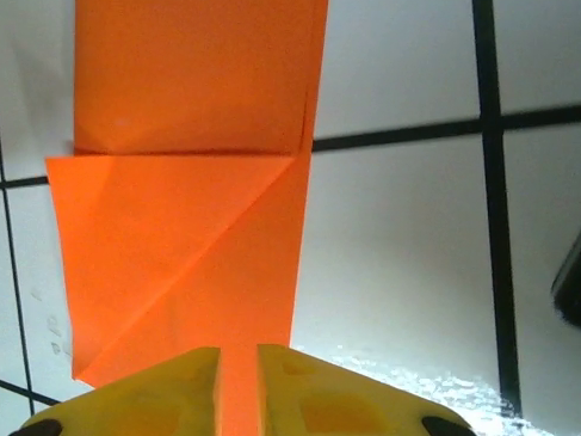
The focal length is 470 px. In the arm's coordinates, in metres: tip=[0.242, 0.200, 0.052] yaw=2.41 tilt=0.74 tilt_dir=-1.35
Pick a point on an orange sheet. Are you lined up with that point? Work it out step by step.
Orange sheet: at (178, 198)
Where the gripper would land if it went straight down: (330, 316)
Offset right in the image: about -0.053 m
Offset up in the image: about 0.030 m
Image right, in the arm's axes = (cos(yaw), sin(yaw)) = (cos(2.41), sin(2.41)) = (-0.744, 0.668)
Image up, in the arm's axes = (-sin(yaw), cos(yaw)) = (-0.668, -0.744)
Move = offset right * image right + offset up * image up = -0.053 * (-0.744, 0.668) + 0.030 * (-0.668, -0.744) = (0.019, -0.058) m
New position = tip + move = (0.242, 0.200) + (0.019, -0.058) = (0.261, 0.142) m
Length of the move = sqrt(0.019^2 + (-0.058)^2) = 0.061 m
Lined up (within 0.02 m)? 0.061 >= 0.02, so no
